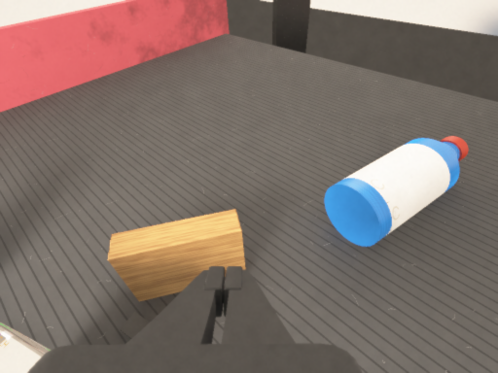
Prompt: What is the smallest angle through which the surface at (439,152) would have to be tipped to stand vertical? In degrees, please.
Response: 73°

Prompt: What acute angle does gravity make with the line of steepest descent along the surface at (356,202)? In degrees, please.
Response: 0°

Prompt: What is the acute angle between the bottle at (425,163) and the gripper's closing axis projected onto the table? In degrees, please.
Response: 33°

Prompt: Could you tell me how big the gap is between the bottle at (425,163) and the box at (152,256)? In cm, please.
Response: 9.6 centimeters

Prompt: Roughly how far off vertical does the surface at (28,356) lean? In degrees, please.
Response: 90°

